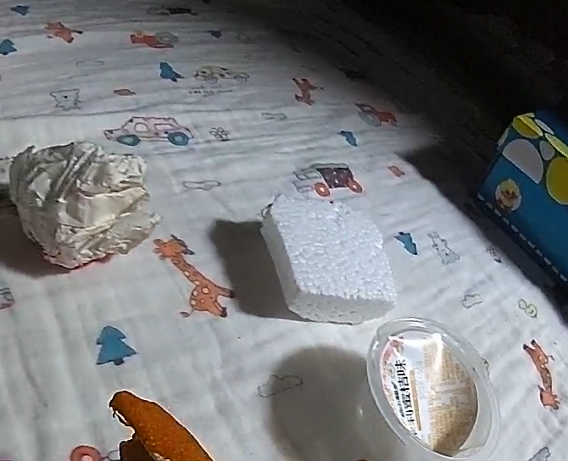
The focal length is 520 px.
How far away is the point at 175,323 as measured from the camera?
0.215 metres

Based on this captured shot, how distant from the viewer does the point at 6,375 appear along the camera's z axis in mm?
167

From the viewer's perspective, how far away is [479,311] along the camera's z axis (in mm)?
306

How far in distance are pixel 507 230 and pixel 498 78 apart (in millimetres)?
342

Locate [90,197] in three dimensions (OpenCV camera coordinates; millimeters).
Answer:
(-73, -15, 191)

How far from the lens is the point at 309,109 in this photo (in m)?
0.415

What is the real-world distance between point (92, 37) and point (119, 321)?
29.2 cm

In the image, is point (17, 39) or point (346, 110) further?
point (346, 110)

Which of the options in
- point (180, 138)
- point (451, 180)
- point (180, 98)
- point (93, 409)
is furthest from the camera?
point (451, 180)

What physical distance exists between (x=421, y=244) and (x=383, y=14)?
0.541 metres

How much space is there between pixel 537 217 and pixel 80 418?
0.351 meters

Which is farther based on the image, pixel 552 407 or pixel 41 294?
pixel 552 407

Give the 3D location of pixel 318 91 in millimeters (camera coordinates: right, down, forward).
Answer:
(33, -122, 450)

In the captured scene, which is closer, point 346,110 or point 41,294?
point 41,294

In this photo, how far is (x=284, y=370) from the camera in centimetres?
21.8

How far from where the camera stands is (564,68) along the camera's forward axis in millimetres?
571

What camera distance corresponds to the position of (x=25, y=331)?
0.604 ft

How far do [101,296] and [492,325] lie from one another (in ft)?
0.744

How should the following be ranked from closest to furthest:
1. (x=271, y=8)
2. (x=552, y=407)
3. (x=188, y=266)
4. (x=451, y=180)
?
(x=188, y=266) < (x=552, y=407) < (x=451, y=180) < (x=271, y=8)

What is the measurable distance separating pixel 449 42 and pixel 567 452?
586 mm

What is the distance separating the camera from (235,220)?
279mm

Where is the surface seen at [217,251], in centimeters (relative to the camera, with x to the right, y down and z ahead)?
(-3.3, 1.0, 25.7)

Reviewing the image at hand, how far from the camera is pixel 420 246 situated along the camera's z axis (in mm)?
330
